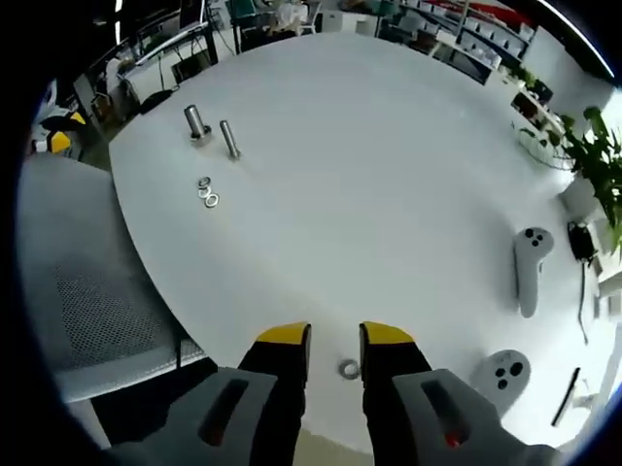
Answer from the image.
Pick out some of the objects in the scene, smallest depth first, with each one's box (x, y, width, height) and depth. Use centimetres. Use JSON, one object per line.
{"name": "metal nut", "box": [337, 358, 24, 23], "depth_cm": 14.5}
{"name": "metal nut", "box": [204, 193, 16, 16], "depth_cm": 20.7}
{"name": "silver metal bolt", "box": [220, 120, 22, 40], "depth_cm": 22.7}
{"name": "silver metal bolt", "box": [184, 105, 23, 35], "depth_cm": 22.7}

